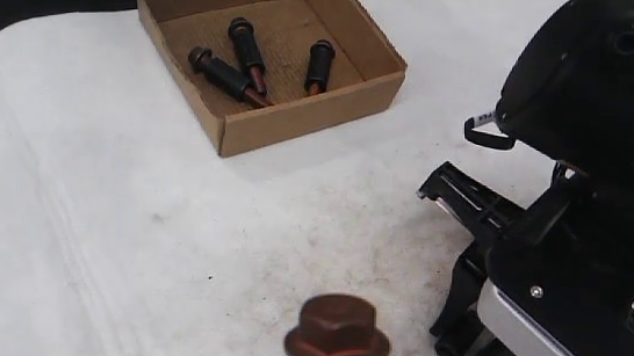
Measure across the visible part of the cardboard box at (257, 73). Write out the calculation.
True span ≈ 17.2 cm
Endpoints: (172, 73), (404, 73)
Span in pixels = 404 - 172 = 232 px
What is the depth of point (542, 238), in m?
0.25
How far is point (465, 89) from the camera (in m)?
0.50
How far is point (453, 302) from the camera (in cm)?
33.9
